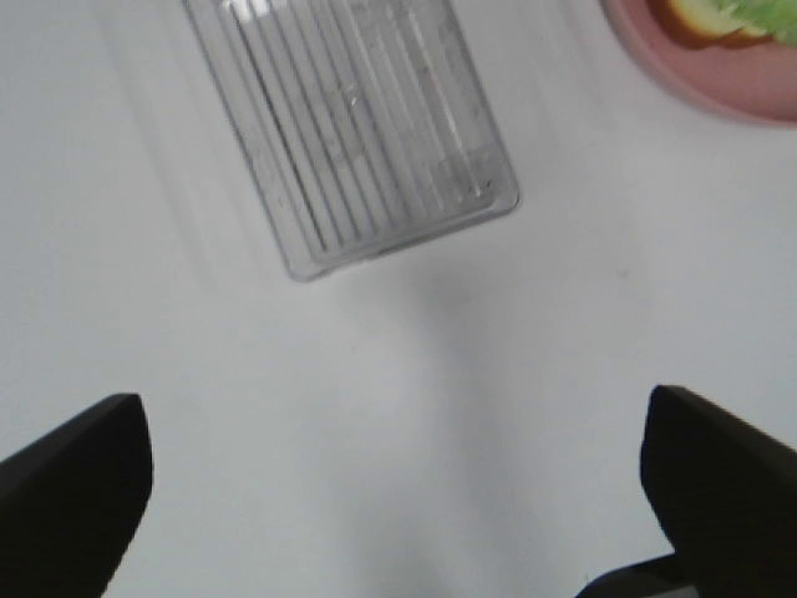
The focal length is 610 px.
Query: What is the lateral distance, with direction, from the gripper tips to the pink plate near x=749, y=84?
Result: 0.203 meters right or so.
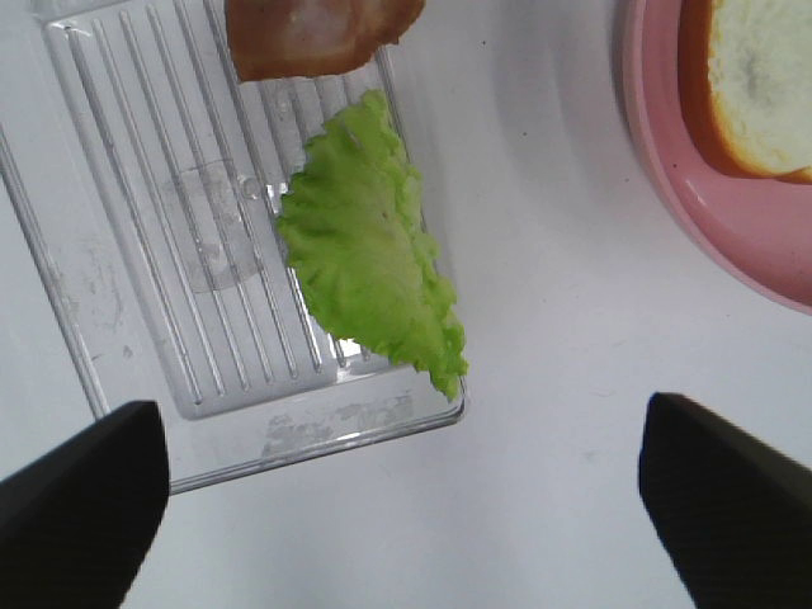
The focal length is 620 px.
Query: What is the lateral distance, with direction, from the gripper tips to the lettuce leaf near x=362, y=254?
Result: 0.015 meters left or so.
